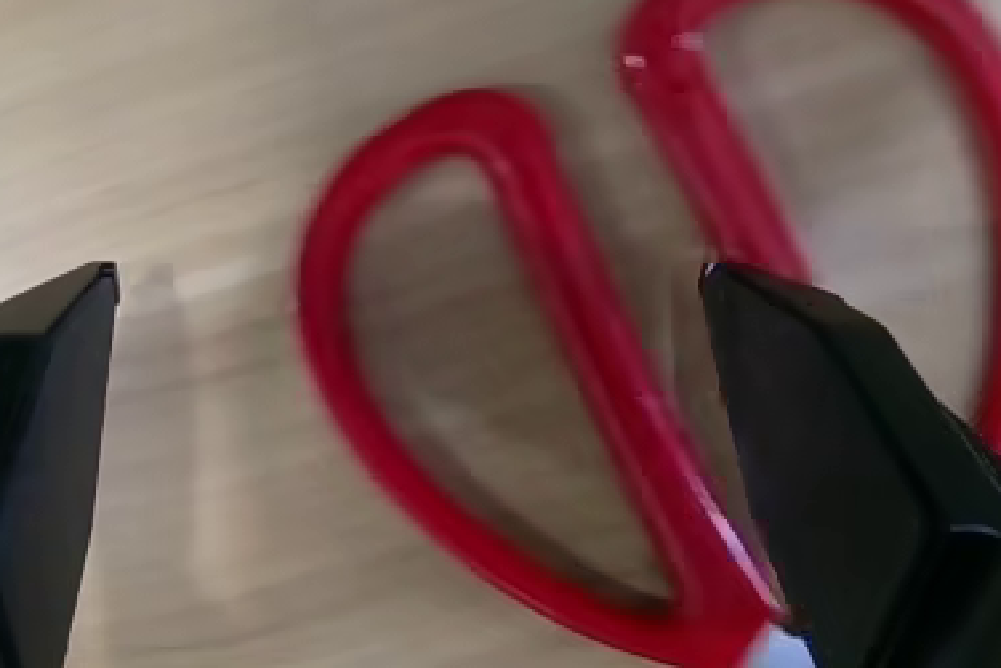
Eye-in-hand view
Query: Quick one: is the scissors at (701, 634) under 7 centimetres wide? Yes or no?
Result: Yes
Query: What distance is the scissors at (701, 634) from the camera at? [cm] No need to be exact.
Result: 14 centimetres
